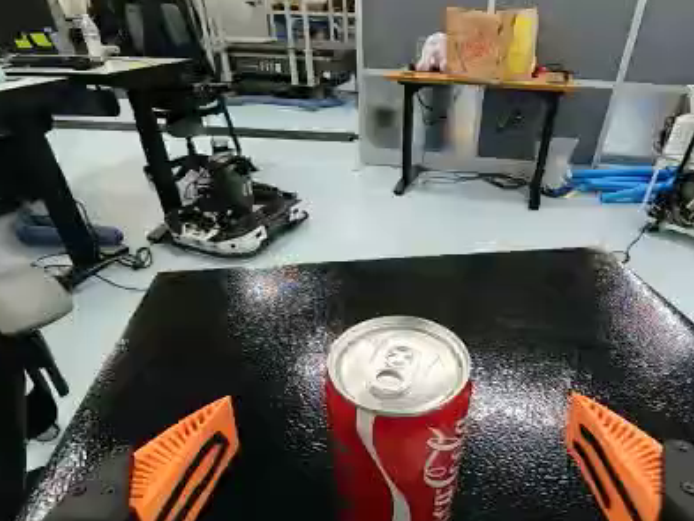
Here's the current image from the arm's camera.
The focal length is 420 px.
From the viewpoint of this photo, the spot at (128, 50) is 238 centimetres away.
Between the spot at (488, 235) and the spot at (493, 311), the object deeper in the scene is the spot at (488, 235).
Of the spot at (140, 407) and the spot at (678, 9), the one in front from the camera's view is the spot at (140, 407).
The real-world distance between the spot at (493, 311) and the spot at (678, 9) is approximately 308 centimetres.
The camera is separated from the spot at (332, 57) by 548 centimetres.
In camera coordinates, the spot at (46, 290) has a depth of 69 centimetres.
